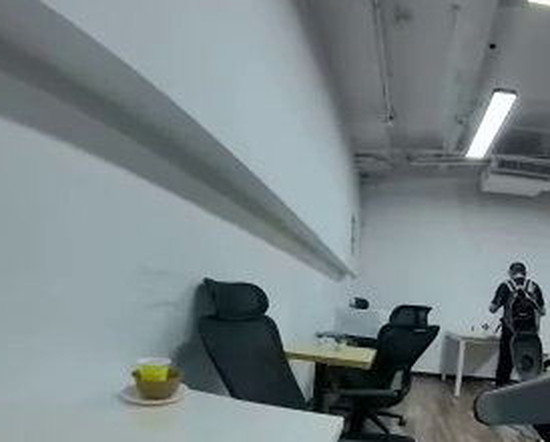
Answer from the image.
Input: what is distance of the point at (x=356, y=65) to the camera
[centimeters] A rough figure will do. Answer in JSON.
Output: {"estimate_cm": 290}
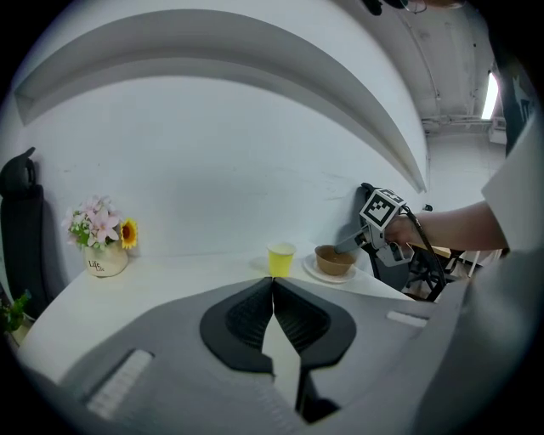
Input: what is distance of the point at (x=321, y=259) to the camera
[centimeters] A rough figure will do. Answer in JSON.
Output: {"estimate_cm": 31}
